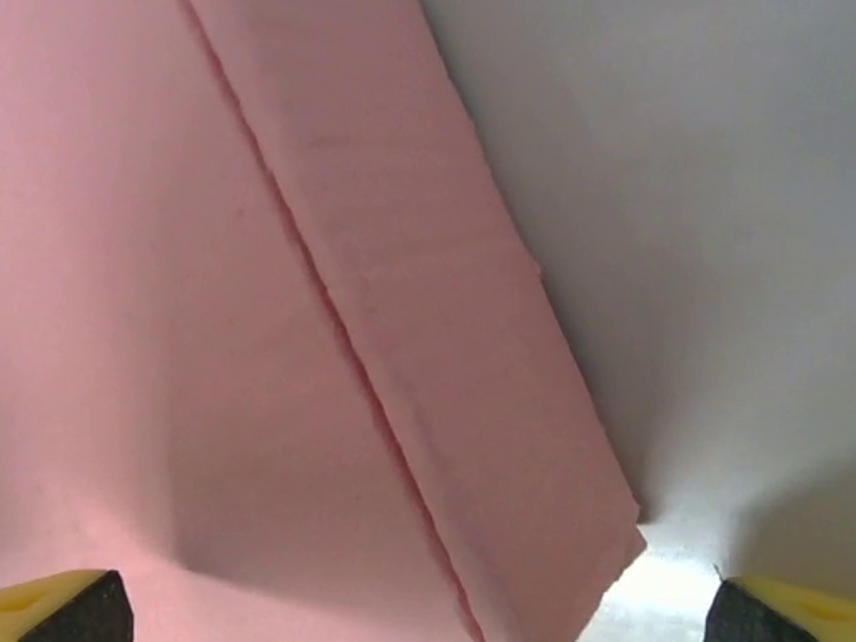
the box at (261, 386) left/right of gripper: left
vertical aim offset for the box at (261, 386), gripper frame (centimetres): 3 up
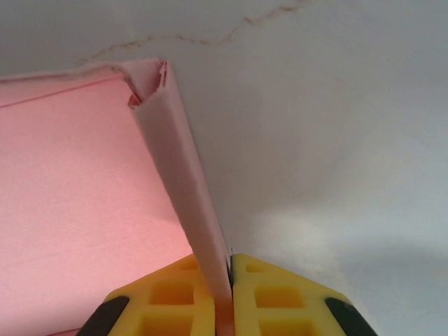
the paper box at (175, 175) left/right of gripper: left
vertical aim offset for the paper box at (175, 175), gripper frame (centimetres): 5 up
